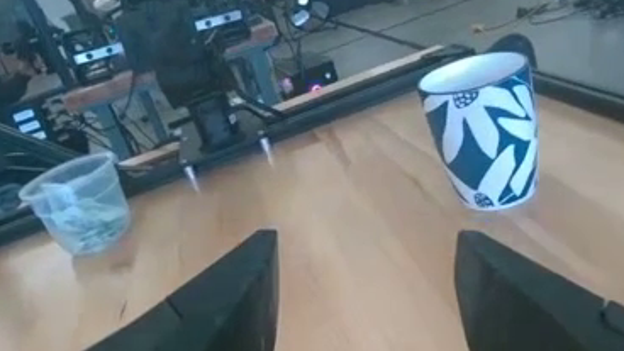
How far is the surface at x=434, y=161 from me, looking through this camera? In centimetres, please.

Maybe 55 cm.

Looking at this photo, what's the depth of the surface at x=501, y=100? In centimetres, please.

39 cm from the camera.

depth from camera for the surface at x=72, y=299
In centimetres, please.

Maybe 53 cm.

What's the camera depth reading for the surface at x=204, y=226? In centimetres, please.

Approximately 59 cm.

Give the 3D distance separating the surface at x=434, y=161 and the surface at x=204, y=226. In centimetres, please.

Just about 25 cm.

nearer the camera? the surface at x=524, y=26 or the surface at x=368, y=148

The surface at x=368, y=148.

What's the camera depth reading for the surface at x=368, y=58? In centimetres, please.

359 cm.

How much is the distance from the surface at x=501, y=100 to the surface at x=524, y=26? In centimetres, please.

Straight line: 371 cm.

